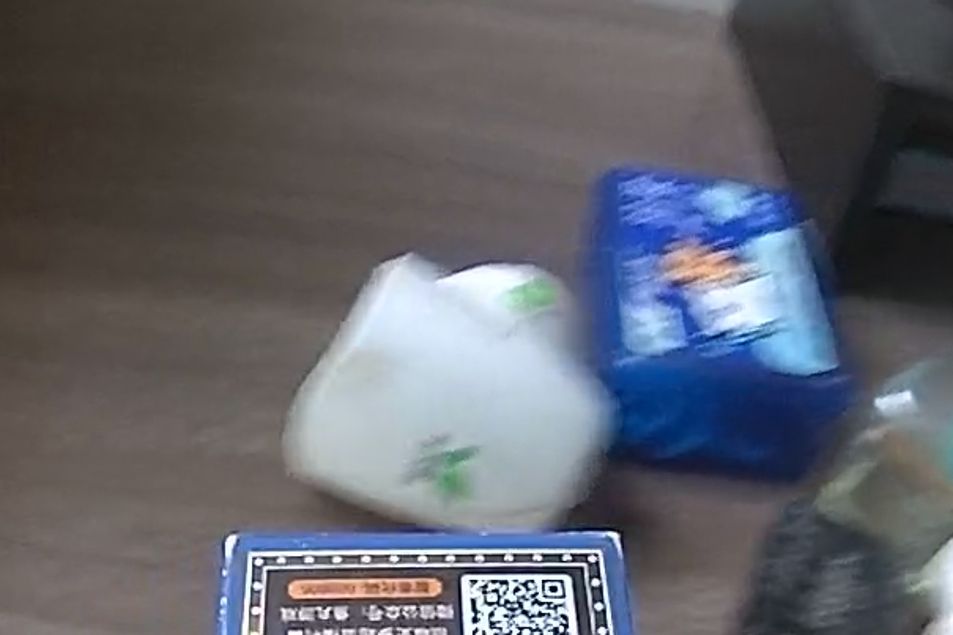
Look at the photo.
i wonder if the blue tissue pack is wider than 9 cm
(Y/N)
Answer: N
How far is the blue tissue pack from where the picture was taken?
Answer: 27.0 cm
